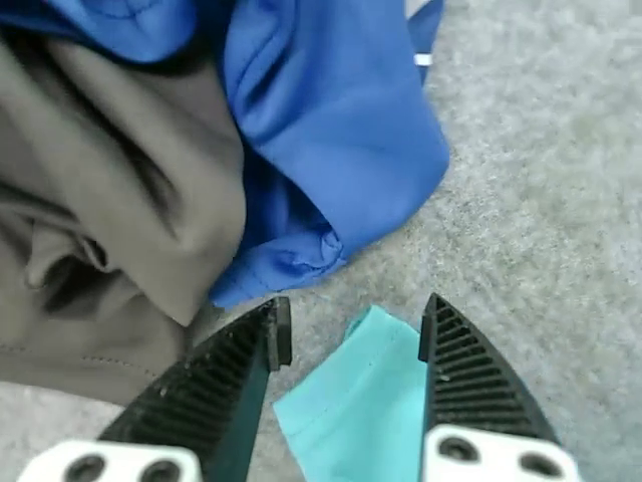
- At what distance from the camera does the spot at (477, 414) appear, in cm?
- 8 cm, roughly.
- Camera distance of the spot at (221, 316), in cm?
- Looks like 16 cm.
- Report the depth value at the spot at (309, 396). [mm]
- I'd say 156 mm.
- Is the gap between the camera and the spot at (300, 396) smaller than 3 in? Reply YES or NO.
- NO
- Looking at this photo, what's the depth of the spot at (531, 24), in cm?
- I'd estimate 15 cm.
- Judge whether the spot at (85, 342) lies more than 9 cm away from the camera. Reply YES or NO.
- YES
